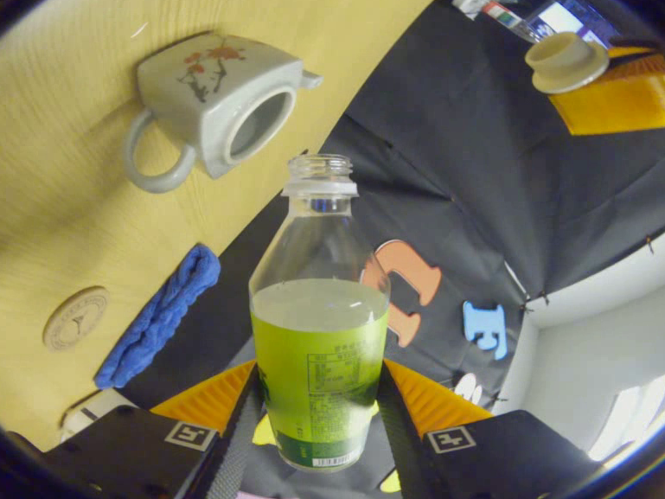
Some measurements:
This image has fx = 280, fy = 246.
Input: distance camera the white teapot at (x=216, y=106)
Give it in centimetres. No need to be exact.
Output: approximately 7 cm
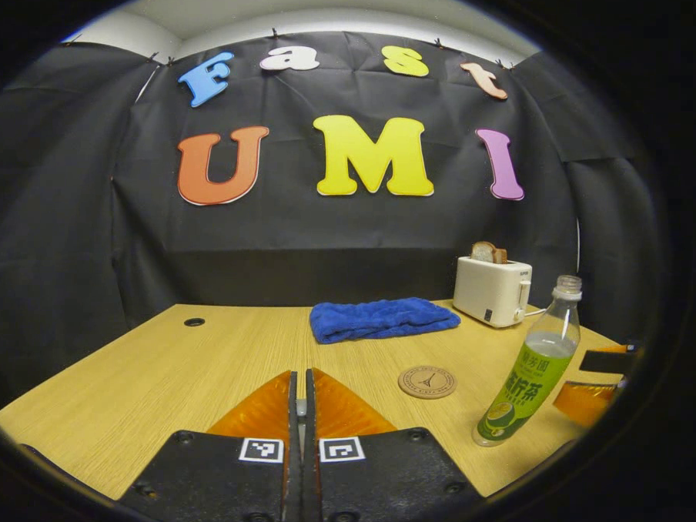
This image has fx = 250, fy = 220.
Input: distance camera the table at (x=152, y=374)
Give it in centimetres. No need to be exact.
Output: approximately 24 cm
